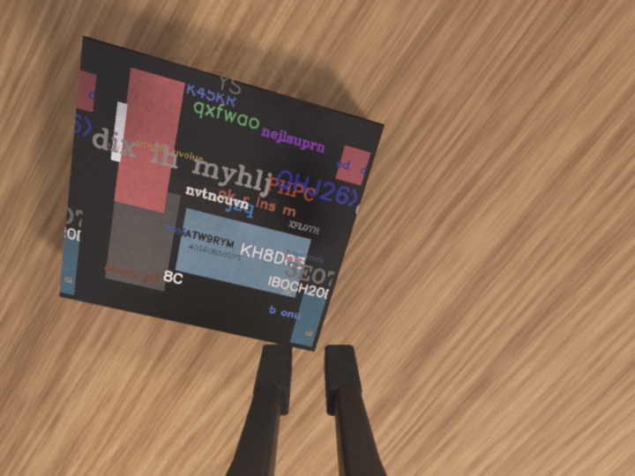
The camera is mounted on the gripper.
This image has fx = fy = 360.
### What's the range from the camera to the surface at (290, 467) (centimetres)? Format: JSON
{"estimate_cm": 25.0}

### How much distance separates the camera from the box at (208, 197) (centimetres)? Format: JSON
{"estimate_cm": 16.6}

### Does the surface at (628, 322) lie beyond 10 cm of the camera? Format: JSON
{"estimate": true}

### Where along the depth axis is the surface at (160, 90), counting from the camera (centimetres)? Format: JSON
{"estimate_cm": 15.3}

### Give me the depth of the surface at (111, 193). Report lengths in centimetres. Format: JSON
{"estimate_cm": 16.4}

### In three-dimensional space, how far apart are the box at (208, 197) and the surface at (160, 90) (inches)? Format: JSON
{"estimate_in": 1.9}

